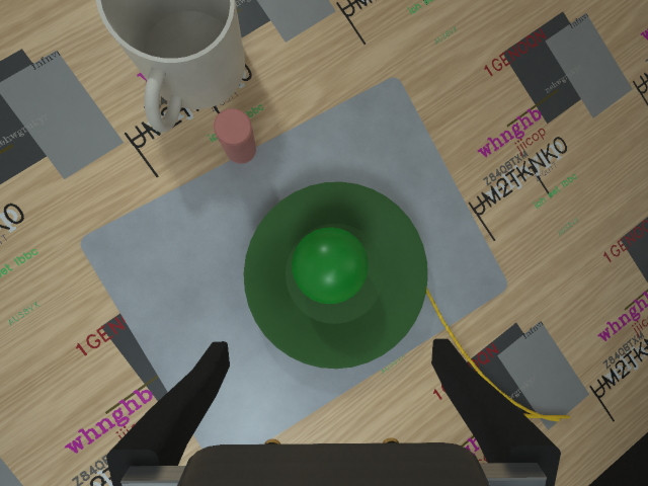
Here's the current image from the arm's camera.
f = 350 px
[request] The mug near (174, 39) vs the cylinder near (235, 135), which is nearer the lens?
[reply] the cylinder
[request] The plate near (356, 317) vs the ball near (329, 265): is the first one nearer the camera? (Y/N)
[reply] N
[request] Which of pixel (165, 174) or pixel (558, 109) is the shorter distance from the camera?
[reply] pixel (165, 174)
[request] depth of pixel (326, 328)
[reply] approximately 32.6 cm
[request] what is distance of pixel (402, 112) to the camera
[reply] approximately 34.5 cm
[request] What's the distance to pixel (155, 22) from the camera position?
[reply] approximately 31.3 cm
